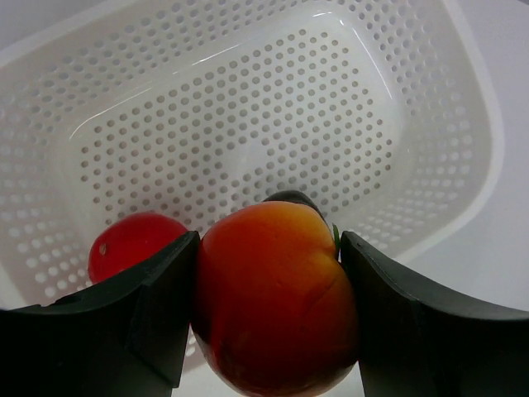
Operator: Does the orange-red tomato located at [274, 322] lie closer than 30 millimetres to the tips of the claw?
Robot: No.
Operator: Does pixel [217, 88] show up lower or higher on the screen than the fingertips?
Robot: Higher.
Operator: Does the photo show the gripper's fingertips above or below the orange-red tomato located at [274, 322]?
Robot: Above.
